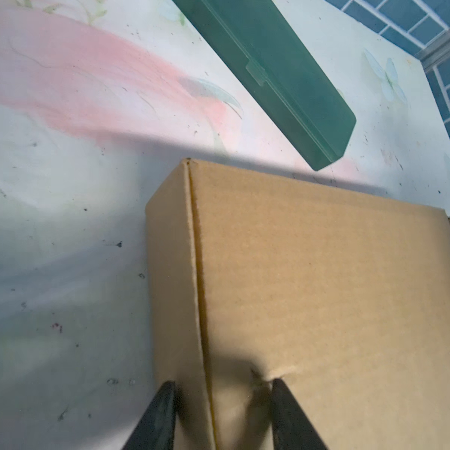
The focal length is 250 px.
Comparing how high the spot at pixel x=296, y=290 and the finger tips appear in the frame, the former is higher.
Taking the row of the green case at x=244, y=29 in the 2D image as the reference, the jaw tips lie below it.
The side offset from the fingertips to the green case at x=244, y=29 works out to 2.1 centimeters right.
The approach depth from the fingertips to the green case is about 18.4 centimeters.
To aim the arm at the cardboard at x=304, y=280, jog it 4.1 centimeters right and 2.0 centimeters up.
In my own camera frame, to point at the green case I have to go up.
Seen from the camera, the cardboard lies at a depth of 12.1 centimeters.
